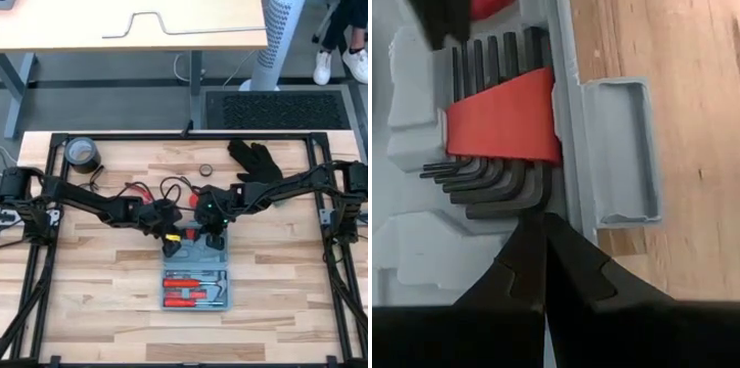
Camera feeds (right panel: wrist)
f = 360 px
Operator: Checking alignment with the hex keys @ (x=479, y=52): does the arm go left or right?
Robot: Left
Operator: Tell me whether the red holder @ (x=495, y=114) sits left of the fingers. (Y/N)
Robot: Y
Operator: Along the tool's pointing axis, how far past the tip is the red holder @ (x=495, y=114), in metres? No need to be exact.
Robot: 0.01m
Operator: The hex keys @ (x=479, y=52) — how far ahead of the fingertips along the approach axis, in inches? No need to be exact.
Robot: 1in
